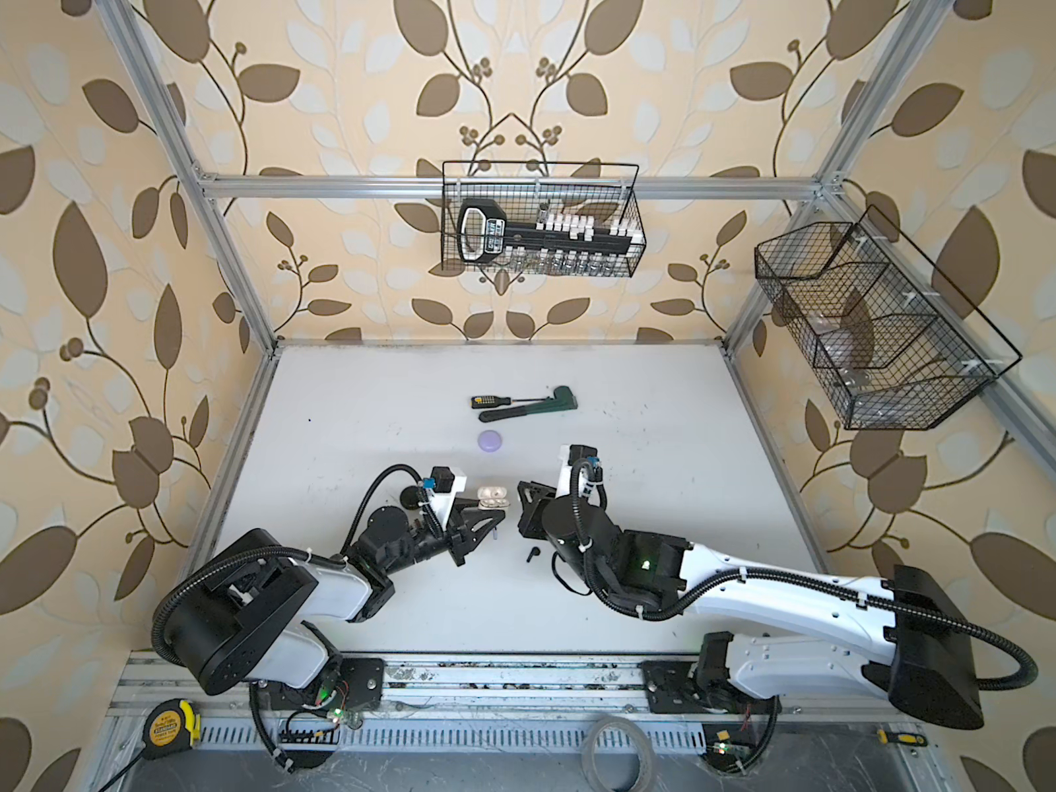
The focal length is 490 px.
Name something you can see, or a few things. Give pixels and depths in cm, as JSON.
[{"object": "purple round earbud case", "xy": [490, 440], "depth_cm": 104.0}, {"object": "green handled tool", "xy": [498, 408], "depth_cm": 109.1}, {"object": "yellow tape measure", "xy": [171, 727], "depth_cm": 69.4}]
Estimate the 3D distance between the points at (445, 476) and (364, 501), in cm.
16.7
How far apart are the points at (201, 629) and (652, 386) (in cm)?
98.0
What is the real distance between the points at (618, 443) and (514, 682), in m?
0.514
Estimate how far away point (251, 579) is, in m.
0.507
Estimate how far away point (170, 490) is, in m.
0.885
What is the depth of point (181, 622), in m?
0.446
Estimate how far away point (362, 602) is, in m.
0.638
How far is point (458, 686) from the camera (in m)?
0.763
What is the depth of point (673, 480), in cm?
97.9
